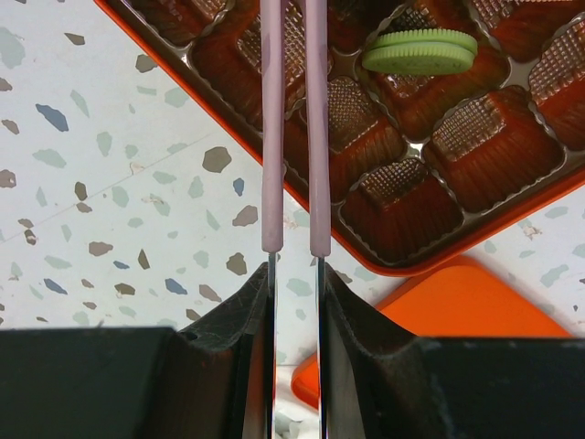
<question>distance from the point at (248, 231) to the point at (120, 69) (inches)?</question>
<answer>They're about 4.5 inches apart.</answer>
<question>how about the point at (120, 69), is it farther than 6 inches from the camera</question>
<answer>Yes.</answer>
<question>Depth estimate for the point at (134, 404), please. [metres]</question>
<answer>Somewhere near 0.033 metres.</answer>
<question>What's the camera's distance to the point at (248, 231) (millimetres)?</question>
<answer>235 millimetres or so.</answer>
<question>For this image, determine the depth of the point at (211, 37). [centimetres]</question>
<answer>Approximately 13.7 centimetres.</answer>
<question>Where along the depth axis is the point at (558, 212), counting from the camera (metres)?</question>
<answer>The camera is 0.203 metres from the point at (558, 212).</answer>
